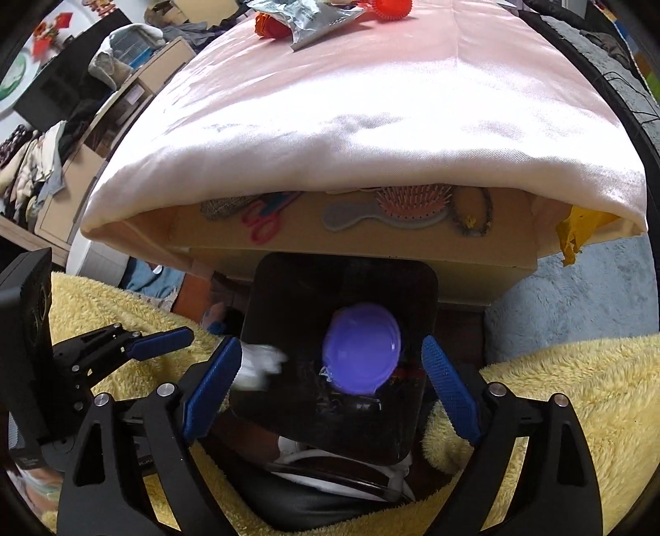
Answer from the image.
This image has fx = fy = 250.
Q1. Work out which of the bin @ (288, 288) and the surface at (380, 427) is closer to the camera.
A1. the surface at (380, 427)

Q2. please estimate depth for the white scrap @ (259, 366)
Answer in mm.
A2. 242 mm

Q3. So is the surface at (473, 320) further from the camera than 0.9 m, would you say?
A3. no

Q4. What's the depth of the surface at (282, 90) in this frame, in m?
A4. 0.114 m

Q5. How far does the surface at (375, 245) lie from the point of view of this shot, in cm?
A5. 23.7 cm

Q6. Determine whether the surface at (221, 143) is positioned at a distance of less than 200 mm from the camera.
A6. yes

